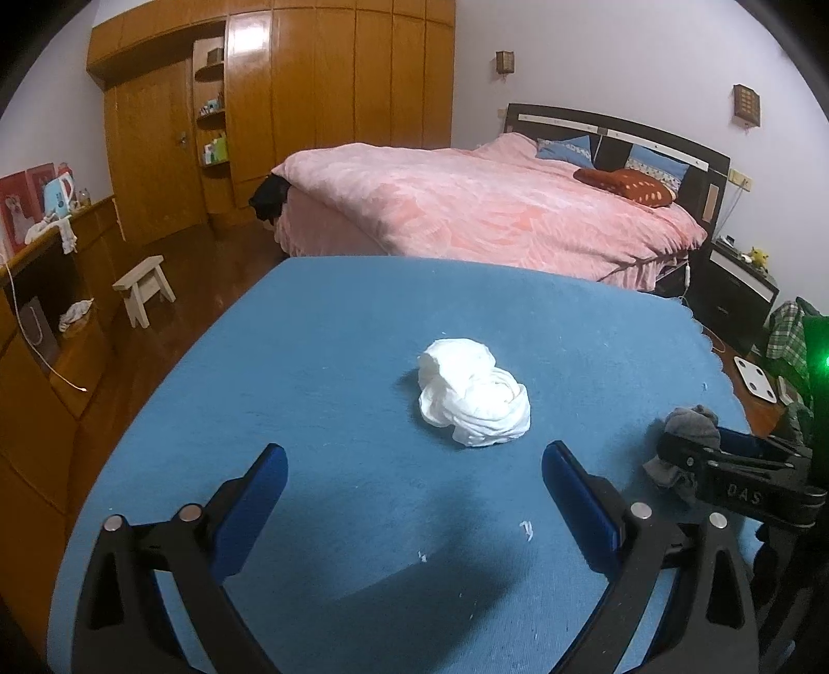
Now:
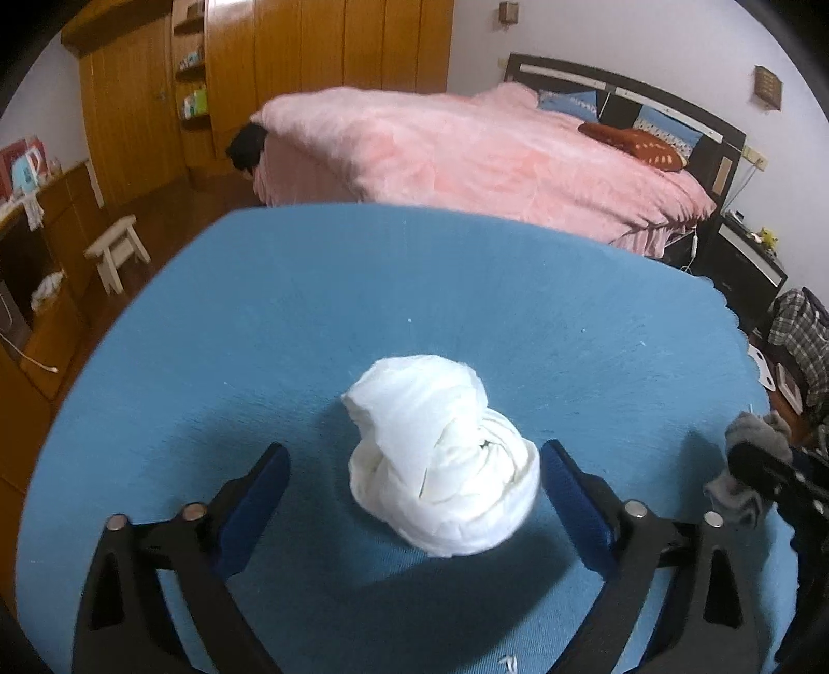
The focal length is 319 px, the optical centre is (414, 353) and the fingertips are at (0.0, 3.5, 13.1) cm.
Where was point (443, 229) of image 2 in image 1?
[460, 276]
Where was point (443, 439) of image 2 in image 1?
[472, 379]
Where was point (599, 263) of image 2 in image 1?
[575, 295]
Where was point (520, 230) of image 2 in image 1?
[518, 274]
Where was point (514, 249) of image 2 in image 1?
[512, 288]
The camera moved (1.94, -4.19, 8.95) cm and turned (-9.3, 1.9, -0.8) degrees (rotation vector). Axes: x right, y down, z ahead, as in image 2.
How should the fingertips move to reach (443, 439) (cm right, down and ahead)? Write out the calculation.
Same point in image 1: (472, 379)
Lens distortion: small
Without the rotation = (472, 379) rotated by (9.3, -1.9, 0.8) degrees = (461, 328)
Disparity in y = 328 − 439 = -111 px
Pixels from centre = 328 − 353 = -25 px
Depth = (focal length × move down − pixels from centre × move ahead) / disparity = (319 × (-4.19) − (-25) × 8.95) / (-111) = (-1336.61 − (-223.75)) / (-111) = -1112.86 / (-111) = 10.0 cm
Right of the camera = (x − centre x) × depth / focal length = (443 − 414) × 10.0 / 319 = 0.9 cm
Down from the camera = (y − centre y) × depth / focal length = (439 − 353) × 10.0 / 319 = 2.7 cm
From the fingertips = (right, down, depth) − fingertips = (0.9, 2.7, 10.0) − (0.0, 3.5, 13.1) = (0.9, -0.8, -3.1) cm
Is that point where the fingertips would close? maybe
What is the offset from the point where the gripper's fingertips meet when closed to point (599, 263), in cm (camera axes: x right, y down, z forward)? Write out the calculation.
Same point in image 1: (575, 295)
Lens distortion: too large to triangulate
Depth ≈ 24.6 cm
Right of the camera ≈ 16.8 cm
Down from the camera ≈ -8.2 cm
From the fingertips = (right, down, depth) − fingertips = (16.8, -8.2, 24.6) − (0.0, 3.5, 13.1) = (16.8, -11.7, 11.5) cm
Is that point where the fingertips would close? no
